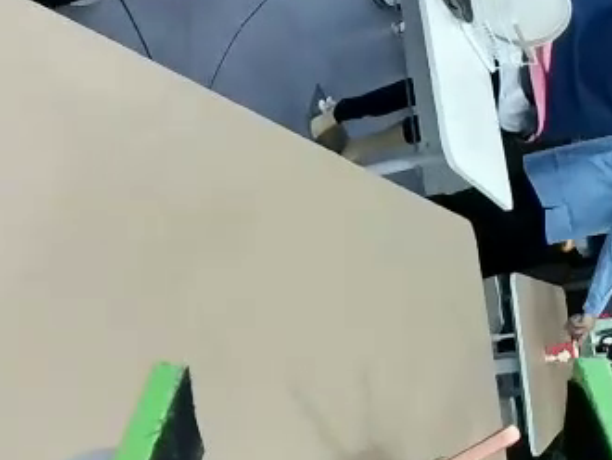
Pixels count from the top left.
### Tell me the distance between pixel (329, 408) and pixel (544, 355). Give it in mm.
1745

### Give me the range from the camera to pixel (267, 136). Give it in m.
0.620

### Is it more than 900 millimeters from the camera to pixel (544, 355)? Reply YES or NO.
YES

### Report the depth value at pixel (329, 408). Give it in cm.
62.8

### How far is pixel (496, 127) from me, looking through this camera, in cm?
172.8

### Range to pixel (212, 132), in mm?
539

